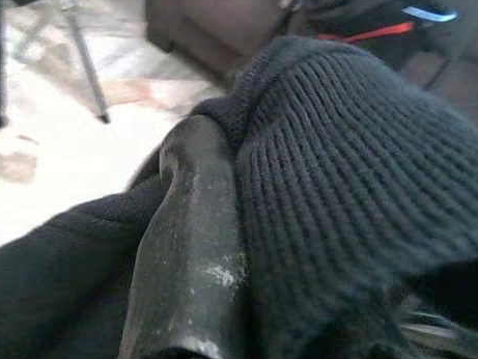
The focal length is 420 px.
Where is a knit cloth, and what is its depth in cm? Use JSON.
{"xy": [304, 122], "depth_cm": 6.8}
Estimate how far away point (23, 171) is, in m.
1.029
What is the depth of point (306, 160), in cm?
6.2
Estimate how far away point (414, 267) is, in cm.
6.4
